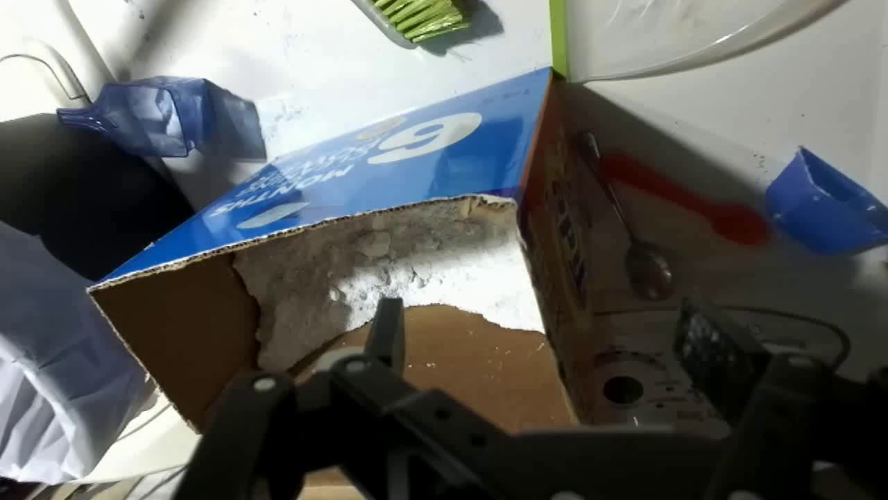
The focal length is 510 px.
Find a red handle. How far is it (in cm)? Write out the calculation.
Pixel: (683, 198)
Edges: (600, 163), (767, 236)
Apparent span = sqrt((767 - 600)**2 + (236 - 163)**2) = 182 px
True span ~ 16.1 cm
Distance = focal length * true span / apparent span = 510 * 16.1 / 182 = 45.1 cm
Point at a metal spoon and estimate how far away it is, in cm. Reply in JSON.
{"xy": [645, 267], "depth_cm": 48.4}
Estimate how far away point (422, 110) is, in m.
0.442
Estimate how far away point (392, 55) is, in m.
0.443
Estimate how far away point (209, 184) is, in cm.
55.6
